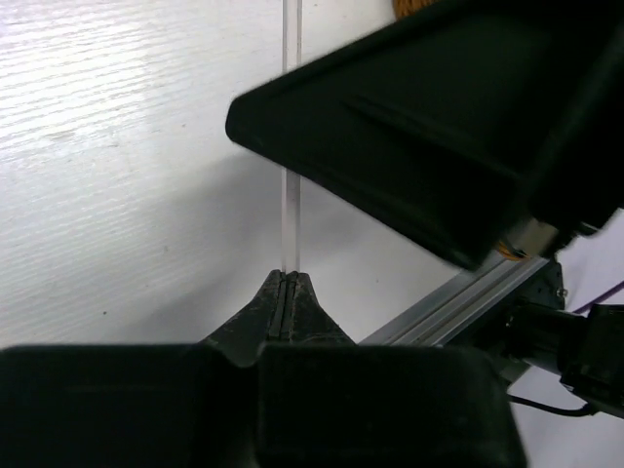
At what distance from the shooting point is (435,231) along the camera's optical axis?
9.6cm

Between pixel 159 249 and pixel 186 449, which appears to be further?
pixel 159 249

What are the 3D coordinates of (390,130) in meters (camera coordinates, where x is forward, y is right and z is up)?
(0.096, 0.022, 0.027)

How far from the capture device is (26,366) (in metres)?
0.033

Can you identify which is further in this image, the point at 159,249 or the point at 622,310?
the point at 622,310

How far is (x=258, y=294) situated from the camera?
116 mm

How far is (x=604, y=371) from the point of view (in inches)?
11.93

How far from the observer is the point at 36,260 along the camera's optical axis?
19.2cm

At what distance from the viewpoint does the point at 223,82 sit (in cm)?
22.9

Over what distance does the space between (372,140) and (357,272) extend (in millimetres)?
211

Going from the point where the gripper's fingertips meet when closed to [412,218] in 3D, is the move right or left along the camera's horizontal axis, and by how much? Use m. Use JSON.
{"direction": "right", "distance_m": 0.033}

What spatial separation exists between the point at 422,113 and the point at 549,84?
0.087 feet

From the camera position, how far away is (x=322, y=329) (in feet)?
0.290

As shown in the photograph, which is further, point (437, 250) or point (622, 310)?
point (622, 310)

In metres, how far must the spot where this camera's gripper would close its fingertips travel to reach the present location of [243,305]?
0.114

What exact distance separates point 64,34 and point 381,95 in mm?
176

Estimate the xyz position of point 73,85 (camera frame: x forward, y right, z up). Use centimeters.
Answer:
(19.0, -11.6, 7.7)

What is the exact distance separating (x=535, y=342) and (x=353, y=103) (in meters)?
0.371

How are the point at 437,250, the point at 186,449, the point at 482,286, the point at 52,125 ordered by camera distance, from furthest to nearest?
the point at 482,286
the point at 52,125
the point at 437,250
the point at 186,449

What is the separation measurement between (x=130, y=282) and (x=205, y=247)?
47 mm

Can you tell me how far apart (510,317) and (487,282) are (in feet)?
0.153

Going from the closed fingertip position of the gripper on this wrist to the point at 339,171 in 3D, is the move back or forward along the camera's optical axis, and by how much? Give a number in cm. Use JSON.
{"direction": "back", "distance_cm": 4.5}

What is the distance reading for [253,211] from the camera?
0.818 ft

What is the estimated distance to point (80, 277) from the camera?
20.3cm

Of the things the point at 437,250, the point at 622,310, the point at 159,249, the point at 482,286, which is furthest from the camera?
the point at 482,286

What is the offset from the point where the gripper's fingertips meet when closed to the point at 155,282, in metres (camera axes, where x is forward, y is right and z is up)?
(0.074, -0.082, -0.009)

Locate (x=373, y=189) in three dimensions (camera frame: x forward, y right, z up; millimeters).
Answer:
(102, 18, 13)
